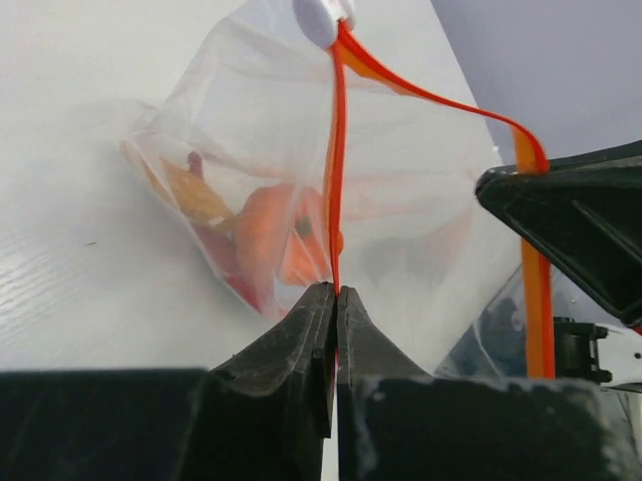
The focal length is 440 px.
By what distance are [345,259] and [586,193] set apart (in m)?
0.317

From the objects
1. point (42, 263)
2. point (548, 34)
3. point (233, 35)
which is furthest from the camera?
point (548, 34)

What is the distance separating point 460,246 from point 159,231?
0.398 m

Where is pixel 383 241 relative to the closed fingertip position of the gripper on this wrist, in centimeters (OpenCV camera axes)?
(6.8, -1.8, 35.6)

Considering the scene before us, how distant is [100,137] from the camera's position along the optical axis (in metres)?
0.349

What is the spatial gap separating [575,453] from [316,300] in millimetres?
97

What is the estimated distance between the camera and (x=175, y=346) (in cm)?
35.0

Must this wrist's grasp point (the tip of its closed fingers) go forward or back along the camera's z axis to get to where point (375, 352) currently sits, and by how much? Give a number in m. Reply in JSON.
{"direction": "back", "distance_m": 0.063}

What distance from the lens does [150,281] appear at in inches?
13.74

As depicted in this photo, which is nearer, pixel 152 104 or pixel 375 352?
pixel 375 352

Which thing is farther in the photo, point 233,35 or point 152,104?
point 233,35

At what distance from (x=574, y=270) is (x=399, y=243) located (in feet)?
1.131

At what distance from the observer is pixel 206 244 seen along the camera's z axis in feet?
1.227

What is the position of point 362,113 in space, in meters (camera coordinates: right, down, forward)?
(0.051, -0.155, 0.529)

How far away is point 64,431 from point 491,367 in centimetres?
59.9

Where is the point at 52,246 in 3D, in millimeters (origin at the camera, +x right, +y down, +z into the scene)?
(-187, 4, 316)

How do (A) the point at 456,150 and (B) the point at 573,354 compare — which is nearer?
(B) the point at 573,354

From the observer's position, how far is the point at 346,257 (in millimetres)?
469

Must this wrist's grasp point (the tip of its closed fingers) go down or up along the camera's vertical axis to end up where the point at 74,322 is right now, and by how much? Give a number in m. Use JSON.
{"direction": "down", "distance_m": 0.039}

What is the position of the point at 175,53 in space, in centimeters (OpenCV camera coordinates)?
(-13.0, -16.7, 39.9)

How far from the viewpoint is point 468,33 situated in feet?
2.264

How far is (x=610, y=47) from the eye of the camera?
0.578 m

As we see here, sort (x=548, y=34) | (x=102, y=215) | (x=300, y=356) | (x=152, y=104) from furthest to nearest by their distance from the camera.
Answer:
1. (x=548, y=34)
2. (x=152, y=104)
3. (x=102, y=215)
4. (x=300, y=356)

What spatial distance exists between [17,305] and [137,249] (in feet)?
0.277

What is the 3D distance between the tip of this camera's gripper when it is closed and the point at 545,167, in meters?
0.101

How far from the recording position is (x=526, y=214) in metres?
0.174

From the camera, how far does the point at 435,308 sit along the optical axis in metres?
0.537
